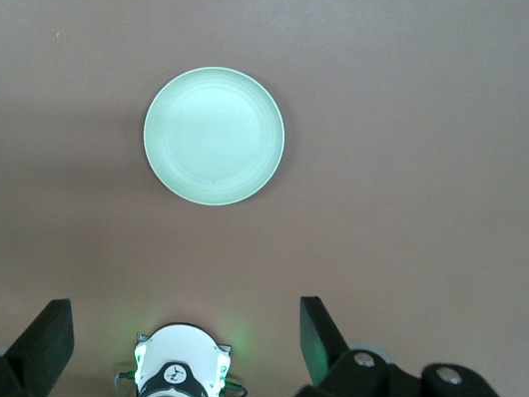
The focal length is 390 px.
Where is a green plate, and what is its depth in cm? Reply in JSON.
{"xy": [213, 132], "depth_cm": 63.2}
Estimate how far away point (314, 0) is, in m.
0.571
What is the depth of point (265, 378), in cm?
76.7
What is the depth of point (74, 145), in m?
0.659
